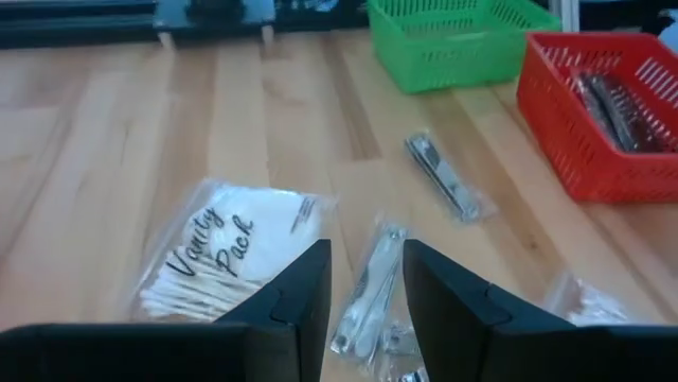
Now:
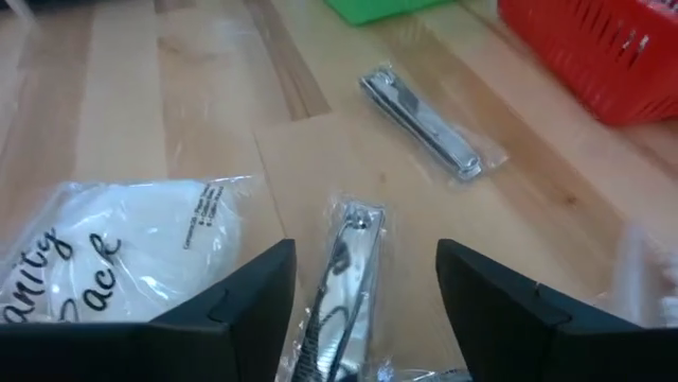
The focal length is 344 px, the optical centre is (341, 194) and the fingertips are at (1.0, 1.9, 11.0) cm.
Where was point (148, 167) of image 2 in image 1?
[256, 177]
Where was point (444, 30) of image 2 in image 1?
[472, 107]
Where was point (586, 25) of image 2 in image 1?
[567, 128]
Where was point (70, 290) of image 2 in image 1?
[222, 244]
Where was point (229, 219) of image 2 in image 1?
[317, 220]
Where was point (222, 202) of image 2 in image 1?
[314, 209]
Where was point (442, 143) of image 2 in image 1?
[453, 193]
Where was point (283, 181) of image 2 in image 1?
[345, 201]
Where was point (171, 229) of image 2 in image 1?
[283, 220]
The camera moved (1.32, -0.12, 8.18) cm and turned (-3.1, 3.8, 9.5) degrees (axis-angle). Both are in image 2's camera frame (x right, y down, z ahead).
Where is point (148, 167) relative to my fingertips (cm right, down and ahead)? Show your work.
In image 1: (256, 177)
Lens distortion: small
Without the rotation = (256, 177) rotated by (3.1, -3.8, -9.5) degrees = (228, 174)
Shift in x = 228 - 148 = 80 px
Pixels from centre = 228 - 341 = -113 px
Depth = (focal length · move right - pixels from centre · move ahead) / shift = (344 · 1.32 - (-113) · 8.18) / 80 = (454.08 - (-924.34)) / 80 = 1378.42 / 80 = 17.2 cm
Right of the camera = (x - centre x) · depth / focal length = (148 - 341) · 17.2 / 344 = -9.7 cm
Down from the camera = (y - centre y) · depth / focal length = (167 - 194) · 17.2 / 344 = -1.3 cm
From the fingertips = (right, down, depth) - fingertips = (-9.7, -1.3, 17.2) - (1.0, 1.9, 11.0) = (-10.7, -3.2, 6.2) cm
Between the fingers? no
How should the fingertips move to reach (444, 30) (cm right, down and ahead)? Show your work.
In image 1: (472, 107)
Lens distortion: small
Without the rotation = (472, 107) rotated by (3.1, -3.8, -9.5) degrees = (431, 70)
Shift in y = 70 - 30 = 40 px
Pixels from centre = 70 - 194 = -124 px
Depth = (focal length · move down - pixels from centre · move ahead) / shift = (344 · (-0.12) - (-124) · 8.18) / 40 = (-41.28 - (-1014.32)) / 40 = 973.04 / 40 = 24.3 cm
Right of the camera = (x - centre x) · depth / focal length = (444 - 341) · 24.3 / 344 = 7.3 cm
Down from the camera = (y - centre y) · depth / focal length = (30 - 194) · 24.3 / 344 = -11.6 cm
From the fingertips = (right, down, depth) - fingertips = (7.3, -11.6, 24.3) - (1.0, 1.9, 11.0) = (6.3, -13.5, 13.3) cm
Between the fingers? no
